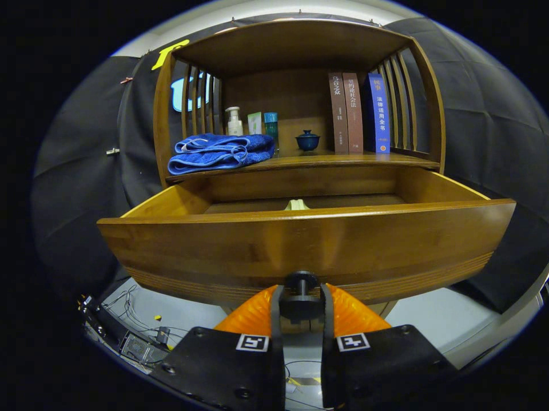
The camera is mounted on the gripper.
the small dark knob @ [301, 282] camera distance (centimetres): 13.0
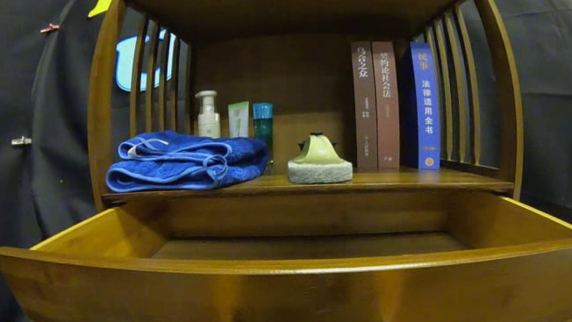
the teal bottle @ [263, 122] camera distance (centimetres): 54.2
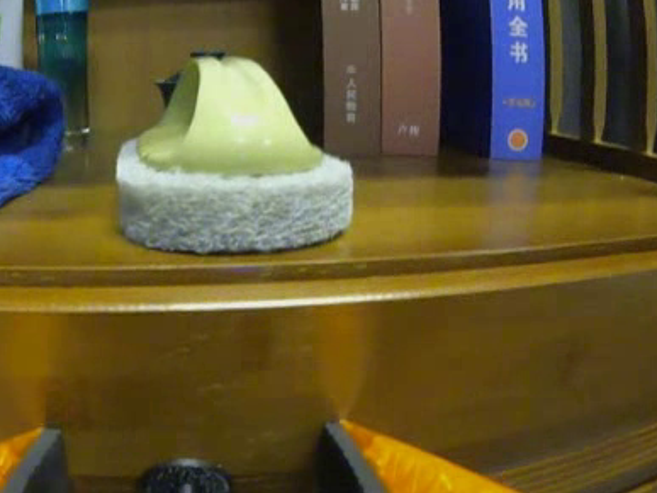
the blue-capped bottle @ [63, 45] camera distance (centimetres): 31.6
